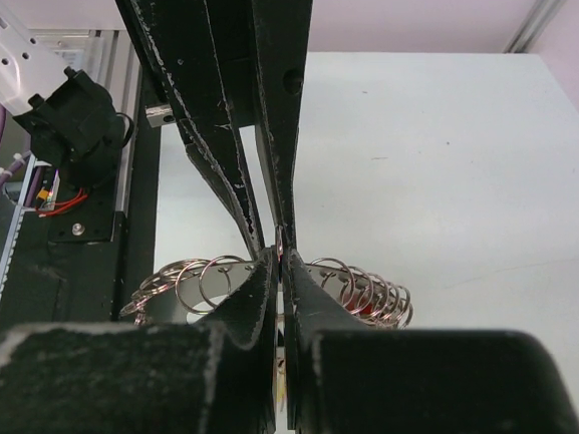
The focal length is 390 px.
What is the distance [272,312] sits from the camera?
91mm

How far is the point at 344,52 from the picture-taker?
70.3 centimetres

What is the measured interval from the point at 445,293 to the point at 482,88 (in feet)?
1.343

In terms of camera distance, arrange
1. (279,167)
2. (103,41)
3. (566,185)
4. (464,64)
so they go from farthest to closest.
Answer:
(464,64) > (103,41) > (566,185) > (279,167)

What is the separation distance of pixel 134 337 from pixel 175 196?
1.642 feet

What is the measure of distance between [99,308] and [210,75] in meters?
0.373

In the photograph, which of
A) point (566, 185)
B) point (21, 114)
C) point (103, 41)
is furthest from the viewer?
point (103, 41)

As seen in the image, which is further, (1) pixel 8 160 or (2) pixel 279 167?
(1) pixel 8 160

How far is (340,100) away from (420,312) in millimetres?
354

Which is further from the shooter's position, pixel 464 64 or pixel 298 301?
pixel 464 64

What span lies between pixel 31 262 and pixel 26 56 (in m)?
0.224

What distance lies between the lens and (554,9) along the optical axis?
2.332 feet

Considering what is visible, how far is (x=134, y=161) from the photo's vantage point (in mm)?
543

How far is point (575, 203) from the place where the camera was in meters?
0.572

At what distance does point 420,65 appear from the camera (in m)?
0.704

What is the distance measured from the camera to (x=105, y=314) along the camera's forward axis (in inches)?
16.69

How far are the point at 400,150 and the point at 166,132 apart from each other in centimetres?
35.1

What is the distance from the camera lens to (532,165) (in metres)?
0.604

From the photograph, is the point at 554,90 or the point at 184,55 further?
the point at 554,90

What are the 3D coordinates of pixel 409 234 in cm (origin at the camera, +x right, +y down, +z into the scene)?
(15.9, 2.2, 51.9)

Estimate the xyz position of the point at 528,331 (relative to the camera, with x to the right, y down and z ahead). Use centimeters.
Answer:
(28.2, 13.5, 46.4)

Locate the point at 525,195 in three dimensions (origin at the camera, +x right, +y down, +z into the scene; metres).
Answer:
(0.344, -0.031, 0.572)

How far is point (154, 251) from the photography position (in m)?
0.476
